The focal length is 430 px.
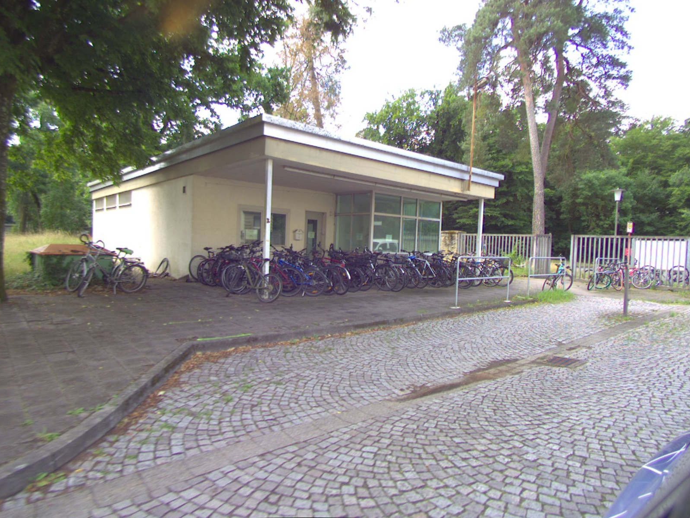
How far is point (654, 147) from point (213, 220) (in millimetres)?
65018

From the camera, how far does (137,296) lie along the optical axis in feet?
28.0

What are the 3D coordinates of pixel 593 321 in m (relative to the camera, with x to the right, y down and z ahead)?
(5.41, 1.32, 9.83)

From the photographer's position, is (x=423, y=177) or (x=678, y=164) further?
(x=678, y=164)

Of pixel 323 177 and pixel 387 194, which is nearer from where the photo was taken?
pixel 323 177

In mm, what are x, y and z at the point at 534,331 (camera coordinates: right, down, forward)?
(3545, 1313, 8390)

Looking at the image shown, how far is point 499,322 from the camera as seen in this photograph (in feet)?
29.9

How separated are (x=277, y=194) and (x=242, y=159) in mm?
4123

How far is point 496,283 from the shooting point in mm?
15166

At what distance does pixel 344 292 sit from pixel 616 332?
5690 millimetres

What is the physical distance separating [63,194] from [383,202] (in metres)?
32.7

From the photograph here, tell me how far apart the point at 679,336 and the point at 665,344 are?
3.73ft

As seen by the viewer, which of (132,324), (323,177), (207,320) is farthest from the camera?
(323,177)

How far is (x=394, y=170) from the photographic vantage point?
38.6ft

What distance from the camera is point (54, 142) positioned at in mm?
12866

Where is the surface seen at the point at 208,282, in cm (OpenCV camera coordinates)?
(-365, 60, 1117)

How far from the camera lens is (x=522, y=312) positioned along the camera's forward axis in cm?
1037

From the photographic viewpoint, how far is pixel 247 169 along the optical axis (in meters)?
11.1

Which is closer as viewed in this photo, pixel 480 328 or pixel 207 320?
pixel 207 320

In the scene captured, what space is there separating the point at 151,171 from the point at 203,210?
380 centimetres

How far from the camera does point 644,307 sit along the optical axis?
12330 mm

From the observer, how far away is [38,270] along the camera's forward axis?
912 centimetres

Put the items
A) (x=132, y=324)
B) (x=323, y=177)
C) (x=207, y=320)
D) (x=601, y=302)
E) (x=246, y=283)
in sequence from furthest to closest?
1. (x=601, y=302)
2. (x=323, y=177)
3. (x=246, y=283)
4. (x=207, y=320)
5. (x=132, y=324)
